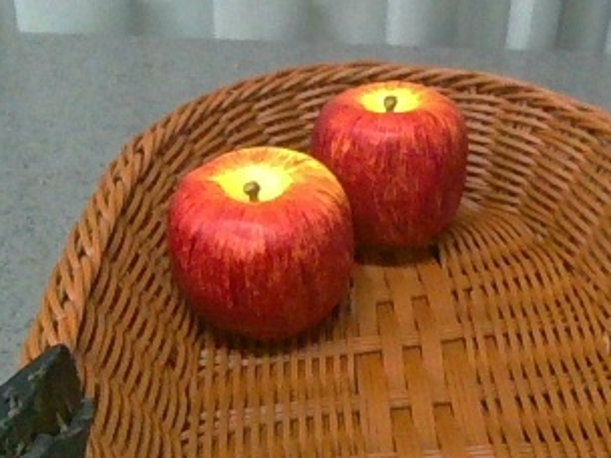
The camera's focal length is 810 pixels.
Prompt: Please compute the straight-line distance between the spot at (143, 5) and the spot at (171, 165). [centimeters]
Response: 39.2 cm.

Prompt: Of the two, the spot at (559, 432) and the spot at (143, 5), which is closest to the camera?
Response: The spot at (559, 432).

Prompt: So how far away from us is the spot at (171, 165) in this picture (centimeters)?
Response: 35.4 cm.

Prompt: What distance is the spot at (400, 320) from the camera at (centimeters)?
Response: 32.7 cm.

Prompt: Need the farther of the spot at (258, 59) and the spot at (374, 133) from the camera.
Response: The spot at (258, 59).

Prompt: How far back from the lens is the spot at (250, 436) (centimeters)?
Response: 27.5 cm.

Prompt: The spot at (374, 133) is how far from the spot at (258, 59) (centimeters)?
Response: 30.3 cm.

